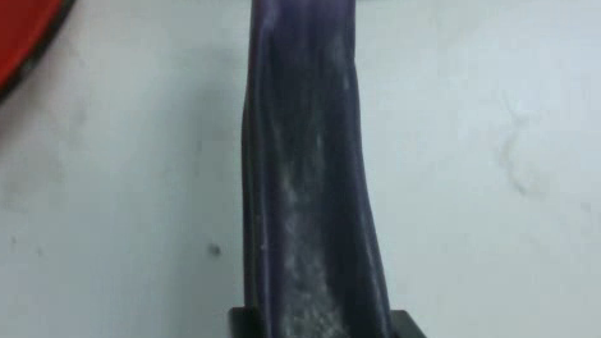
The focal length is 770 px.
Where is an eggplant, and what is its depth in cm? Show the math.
Position in the image: (315, 279)
Opposite edges: (244, 194), (365, 183)
Size in the image = √((365 - 244)² + (194 - 183)²) = 121 px
Physical size ≈ 2.9 cm
Distance from the camera = focal length · physical size / size in the image = 770 · 2.9 / 121 = 18.5 cm
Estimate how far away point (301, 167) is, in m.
0.184
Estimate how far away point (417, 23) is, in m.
0.300
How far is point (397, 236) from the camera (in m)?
0.283
